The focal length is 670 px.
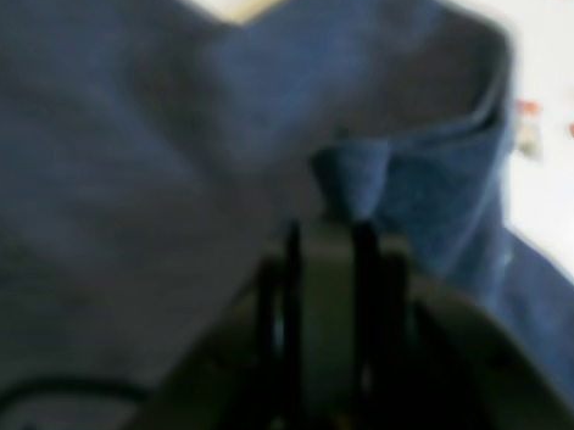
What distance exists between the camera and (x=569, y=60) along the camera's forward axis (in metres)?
0.203

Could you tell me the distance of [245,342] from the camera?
0.286 feet

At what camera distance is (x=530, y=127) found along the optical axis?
19.9 cm

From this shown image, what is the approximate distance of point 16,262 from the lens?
0.154m
